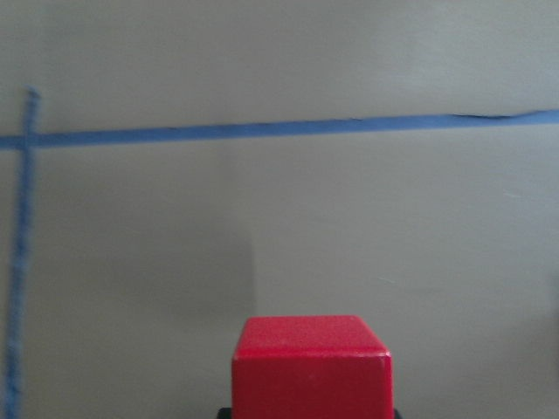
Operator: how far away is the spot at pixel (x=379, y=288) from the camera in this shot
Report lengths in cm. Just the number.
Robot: 26.5
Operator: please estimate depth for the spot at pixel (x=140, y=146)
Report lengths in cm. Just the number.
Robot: 27.2
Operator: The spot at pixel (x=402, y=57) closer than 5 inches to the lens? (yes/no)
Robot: No.
